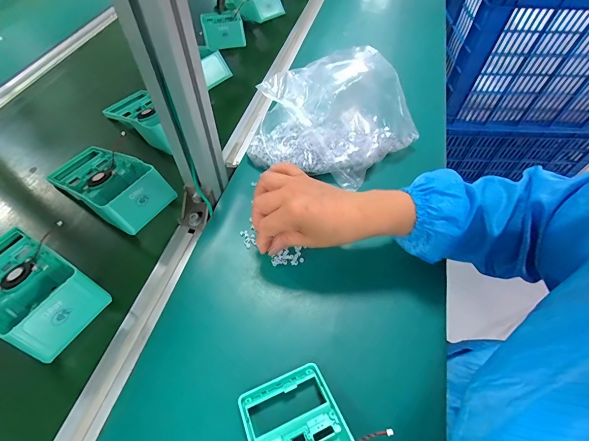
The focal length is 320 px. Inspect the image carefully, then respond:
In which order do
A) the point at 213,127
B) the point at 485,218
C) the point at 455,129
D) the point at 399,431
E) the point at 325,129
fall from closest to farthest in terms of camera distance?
the point at 399,431 → the point at 485,218 → the point at 213,127 → the point at 325,129 → the point at 455,129

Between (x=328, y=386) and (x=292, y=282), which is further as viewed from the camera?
(x=292, y=282)

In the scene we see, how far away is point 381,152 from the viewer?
48.8 centimetres

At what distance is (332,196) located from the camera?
32.9 centimetres

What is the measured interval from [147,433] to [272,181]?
0.265 metres

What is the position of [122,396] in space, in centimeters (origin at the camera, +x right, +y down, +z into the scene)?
(-16.2, 16.6, 30.0)

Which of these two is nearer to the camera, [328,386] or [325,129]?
[328,386]

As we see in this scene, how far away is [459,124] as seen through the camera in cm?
107.8

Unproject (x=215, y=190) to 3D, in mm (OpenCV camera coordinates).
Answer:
(-101, -38, 410)

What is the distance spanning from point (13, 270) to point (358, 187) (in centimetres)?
43.2

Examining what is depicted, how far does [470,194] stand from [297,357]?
0.244 metres

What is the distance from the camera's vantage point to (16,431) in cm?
29.3

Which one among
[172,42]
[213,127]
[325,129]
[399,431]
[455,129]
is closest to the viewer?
[172,42]

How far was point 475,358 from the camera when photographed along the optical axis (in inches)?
13.15

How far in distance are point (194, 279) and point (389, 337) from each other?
0.757 ft

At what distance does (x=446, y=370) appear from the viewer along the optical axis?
13.33 inches

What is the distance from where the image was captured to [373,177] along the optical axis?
0.481 m

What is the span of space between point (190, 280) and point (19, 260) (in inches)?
7.66

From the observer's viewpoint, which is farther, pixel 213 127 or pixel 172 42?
pixel 213 127

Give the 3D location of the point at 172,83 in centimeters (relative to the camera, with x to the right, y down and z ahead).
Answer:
(-10.9, -12.2, 28.3)

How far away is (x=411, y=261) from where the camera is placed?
0.383 metres

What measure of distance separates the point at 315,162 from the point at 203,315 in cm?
25.0

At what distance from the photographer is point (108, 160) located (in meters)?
0.453
